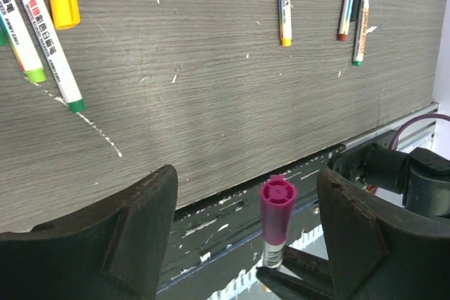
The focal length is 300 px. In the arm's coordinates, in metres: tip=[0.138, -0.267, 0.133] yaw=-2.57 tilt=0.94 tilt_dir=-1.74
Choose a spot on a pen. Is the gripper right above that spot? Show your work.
Pen: pixel (28, 55)
Where the gripper would land: (143, 136)
Offset right in the image ≈ -0.067 m
Offset up in the image ≈ 0.059 m
Image right, in the arm's axes = (cos(yaw), sin(yaw)) = (cos(-2.57), sin(-2.57)) = (-0.841, -0.541)
Image up, in the arm's axes = (-sin(yaw), cos(yaw)) = (0.541, -0.841)
Move = offset right * image right + offset up * image up = -0.067 * (-0.841, -0.541) + 0.059 * (0.541, -0.841) = (0.088, -0.013) m
New position = tip + move = (0.138, -0.267) + (0.088, -0.013) = (0.226, -0.280) m
Length of the move = sqrt(0.088^2 + (-0.013)^2) = 0.089 m
Lined up (within 0.02 m)? 0.089 >= 0.02, so no
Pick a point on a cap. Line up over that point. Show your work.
Cap: pixel (278, 192)
Where the gripper would land: (143, 136)
Offset right in the image ≈ -0.024 m (as if seen from straight overhead; perspective puts the point's pixel right of the landing spot)
Offset up in the image ≈ 0.012 m (as if seen from straight overhead; perspective puts the point's pixel below the landing spot)
Image right, in the arm's axes = (cos(yaw), sin(yaw)) = (cos(-2.57), sin(-2.57)) = (-0.841, -0.541)
Image up, in the arm's axes = (-sin(yaw), cos(yaw)) = (0.541, -0.841)
Move = offset right * image right + offset up * image up = -0.024 * (-0.841, -0.541) + 0.012 * (0.541, -0.841) = (0.027, 0.003) m
New position = tip + move = (0.138, -0.267) + (0.027, 0.003) = (0.165, -0.264) m
Length of the move = sqrt(0.027^2 + 0.003^2) = 0.027 m
Lined up already (within 0.02 m)? 0.027 >= 0.02, so no
